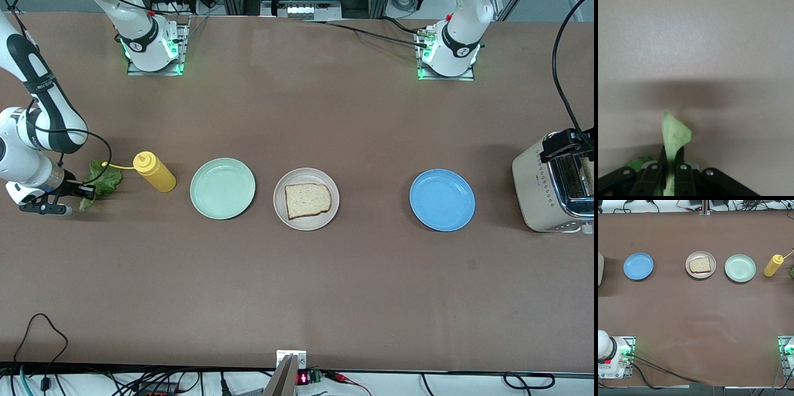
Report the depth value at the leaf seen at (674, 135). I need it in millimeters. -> 139
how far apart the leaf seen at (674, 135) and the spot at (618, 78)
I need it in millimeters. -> 79
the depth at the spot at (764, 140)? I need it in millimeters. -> 173
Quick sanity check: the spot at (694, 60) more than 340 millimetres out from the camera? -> no
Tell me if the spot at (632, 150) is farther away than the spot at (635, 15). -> yes
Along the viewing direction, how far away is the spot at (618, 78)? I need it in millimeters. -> 150
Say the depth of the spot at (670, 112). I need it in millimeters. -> 159
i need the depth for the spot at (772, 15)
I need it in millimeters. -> 150
